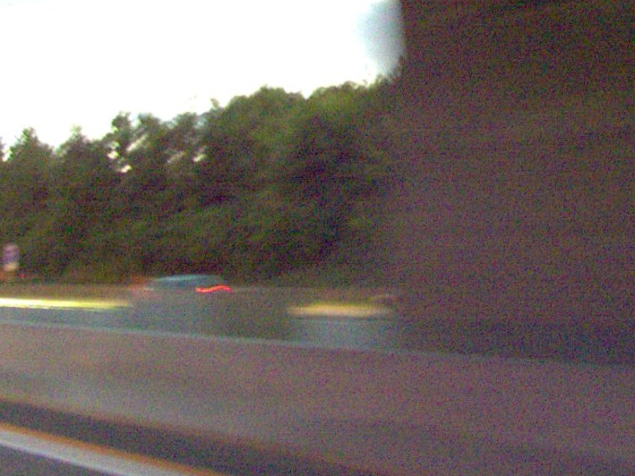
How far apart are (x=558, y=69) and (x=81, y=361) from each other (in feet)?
18.2

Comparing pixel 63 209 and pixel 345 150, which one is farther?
pixel 63 209

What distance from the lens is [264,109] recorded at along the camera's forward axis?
6258 centimetres

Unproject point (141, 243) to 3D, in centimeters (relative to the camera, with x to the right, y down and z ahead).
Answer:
(-1132, 39, 5905)

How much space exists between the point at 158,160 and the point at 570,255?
55.3m

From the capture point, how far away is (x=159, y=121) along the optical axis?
6336cm

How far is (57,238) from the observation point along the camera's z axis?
69256 millimetres

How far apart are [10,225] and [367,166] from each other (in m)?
35.0

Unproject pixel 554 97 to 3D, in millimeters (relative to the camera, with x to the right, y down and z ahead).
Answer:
(2318, -1322, 8578)

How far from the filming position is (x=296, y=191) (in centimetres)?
5255

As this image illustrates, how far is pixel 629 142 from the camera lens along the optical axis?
26.5ft

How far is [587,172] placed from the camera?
840cm

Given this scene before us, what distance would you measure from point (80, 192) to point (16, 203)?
35.1 feet

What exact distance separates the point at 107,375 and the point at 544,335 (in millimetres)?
4274

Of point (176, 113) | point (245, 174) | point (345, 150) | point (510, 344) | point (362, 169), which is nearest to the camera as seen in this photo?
point (510, 344)

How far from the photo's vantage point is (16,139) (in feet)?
248

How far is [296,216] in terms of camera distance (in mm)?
50328

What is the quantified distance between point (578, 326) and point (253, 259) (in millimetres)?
44226

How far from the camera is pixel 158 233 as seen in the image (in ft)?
192

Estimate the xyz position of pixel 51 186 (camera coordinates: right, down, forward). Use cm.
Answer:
(-1968, -370, 6826)

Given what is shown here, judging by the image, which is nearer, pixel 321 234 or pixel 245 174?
pixel 321 234

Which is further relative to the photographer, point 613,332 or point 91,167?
point 91,167

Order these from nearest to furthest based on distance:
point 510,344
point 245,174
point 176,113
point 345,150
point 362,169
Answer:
point 510,344 < point 362,169 < point 345,150 < point 245,174 < point 176,113
